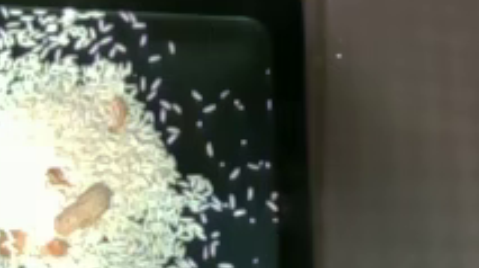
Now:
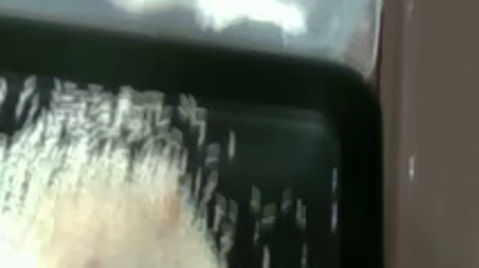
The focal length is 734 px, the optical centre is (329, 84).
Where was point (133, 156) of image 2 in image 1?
[82, 61]
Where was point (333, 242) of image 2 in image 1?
[269, 124]
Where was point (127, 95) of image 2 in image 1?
[70, 6]
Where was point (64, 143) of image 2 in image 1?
[17, 54]
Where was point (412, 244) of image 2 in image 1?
[341, 121]
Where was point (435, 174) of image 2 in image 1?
[360, 56]
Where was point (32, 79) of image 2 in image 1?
out of view
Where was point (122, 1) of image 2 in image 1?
out of view
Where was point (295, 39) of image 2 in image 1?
out of view
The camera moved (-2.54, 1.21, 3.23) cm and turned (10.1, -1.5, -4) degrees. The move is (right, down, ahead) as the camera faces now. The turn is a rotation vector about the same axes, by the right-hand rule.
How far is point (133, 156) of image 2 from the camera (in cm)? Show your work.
In image 1: (82, 61)
Lens distortion: small
Without the rotation = (82, 61) rotated by (-10.1, 1.5, 4) degrees = (99, 174)
Disparity in x = 99 − 133 = -34 px
Pixels from centre = 99 − 329 = -230 px
Depth = (focal length × move right − pixels from centre × move ahead) ÷ disparity = (734 × (-2.54) − (-230) × 3.23) ÷ (-34) = (-1864.36 − (-742.9)) ÷ (-34) = -1121.46 ÷ (-34) = 33.0 cm
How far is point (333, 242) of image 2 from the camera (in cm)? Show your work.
In image 1: (269, 124)
Lens distortion: small
Without the rotation = (269, 124) rotated by (-10.1, 1.5, 4) degrees = (280, 252)
Disparity in x = 280 − 333 = -53 px
Pixels from centre = 280 − 329 = -49 px
Depth = (focal length × move right − pixels from centre × move ahead) ÷ disparity = (734 × (-2.54) − (-49) × 3.23) ÷ (-53) = (-1864.36 − (-158.27)) ÷ (-53) = -1706.09 ÷ (-53) = 32.2 cm
